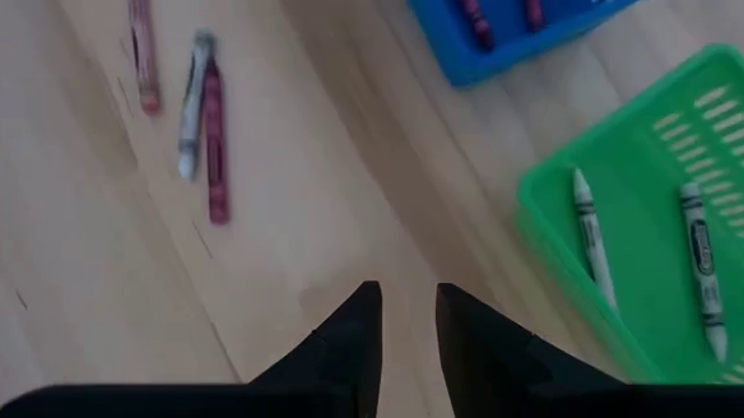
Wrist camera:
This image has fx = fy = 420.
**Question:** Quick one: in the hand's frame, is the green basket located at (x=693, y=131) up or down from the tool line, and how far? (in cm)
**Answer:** up 2.9 cm

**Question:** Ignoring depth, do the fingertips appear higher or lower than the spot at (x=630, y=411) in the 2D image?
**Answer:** higher

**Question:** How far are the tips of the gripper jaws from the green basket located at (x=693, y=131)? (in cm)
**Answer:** approximately 18.7 cm

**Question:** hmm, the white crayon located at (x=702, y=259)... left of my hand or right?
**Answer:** right

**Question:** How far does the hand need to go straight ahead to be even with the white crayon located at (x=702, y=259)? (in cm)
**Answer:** approximately 9.7 cm

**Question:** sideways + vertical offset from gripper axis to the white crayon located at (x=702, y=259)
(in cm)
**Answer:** right 15.8 cm / down 3.3 cm

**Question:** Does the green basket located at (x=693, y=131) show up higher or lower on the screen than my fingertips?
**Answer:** higher

